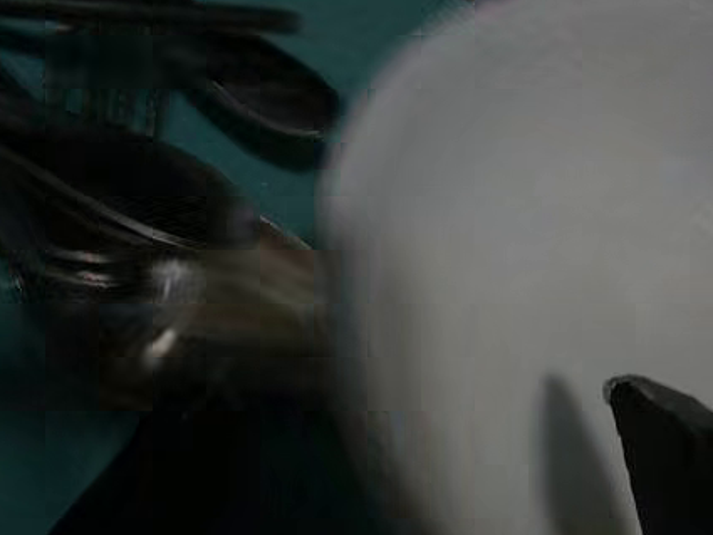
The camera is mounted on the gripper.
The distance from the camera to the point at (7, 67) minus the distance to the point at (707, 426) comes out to 57 mm.
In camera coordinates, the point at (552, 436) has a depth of 127 mm.
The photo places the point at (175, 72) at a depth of 154 mm.
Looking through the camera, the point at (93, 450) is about 108 mm away.
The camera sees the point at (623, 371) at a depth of 138 mm.
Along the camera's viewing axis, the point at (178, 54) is 154 mm out.
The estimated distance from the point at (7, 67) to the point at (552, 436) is 133 mm.
